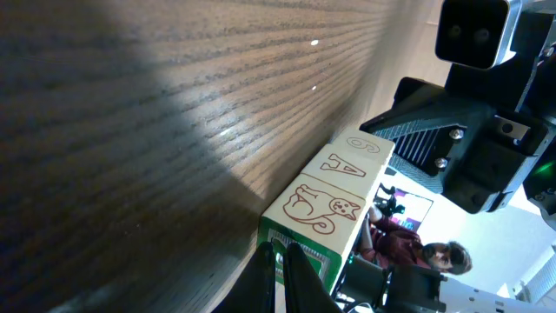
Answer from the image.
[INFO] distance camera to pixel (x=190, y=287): 0.068m
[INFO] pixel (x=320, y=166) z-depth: 0.120m
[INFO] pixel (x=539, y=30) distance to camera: 0.156m
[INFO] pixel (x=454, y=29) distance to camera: 0.177m
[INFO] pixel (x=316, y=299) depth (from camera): 0.059m
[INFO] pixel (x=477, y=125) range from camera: 0.172m
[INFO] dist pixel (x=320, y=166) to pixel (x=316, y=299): 0.068m
